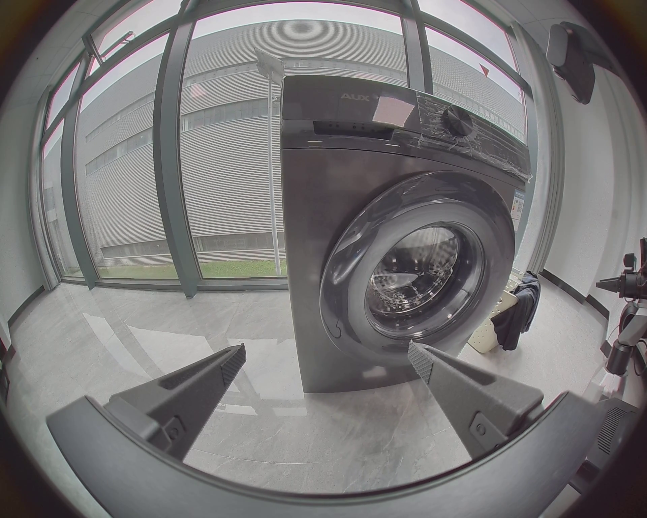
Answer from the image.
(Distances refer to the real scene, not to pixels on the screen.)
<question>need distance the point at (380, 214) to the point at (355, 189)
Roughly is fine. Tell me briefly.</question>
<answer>Somewhere around 2 inches.</answer>
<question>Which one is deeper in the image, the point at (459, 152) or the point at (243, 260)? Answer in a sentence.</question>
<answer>My answer is the point at (243, 260).</answer>
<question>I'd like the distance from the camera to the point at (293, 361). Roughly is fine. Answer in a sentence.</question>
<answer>It's 26 inches away.</answer>
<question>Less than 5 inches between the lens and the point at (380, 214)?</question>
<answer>No</answer>
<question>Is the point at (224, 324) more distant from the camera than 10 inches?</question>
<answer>Yes</answer>
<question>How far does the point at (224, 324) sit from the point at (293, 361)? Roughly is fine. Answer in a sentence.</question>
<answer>I get 17 inches.</answer>
